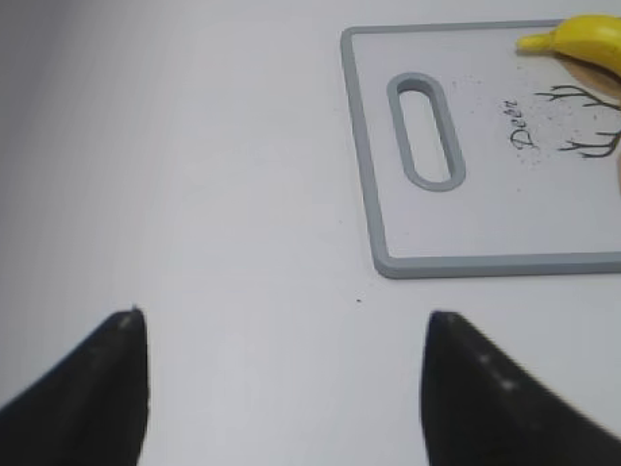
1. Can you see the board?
yes
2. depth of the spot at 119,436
Estimated at 0.108 metres.
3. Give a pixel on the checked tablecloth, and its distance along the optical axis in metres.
I can't tell, because I don't see any checked tablecloth.
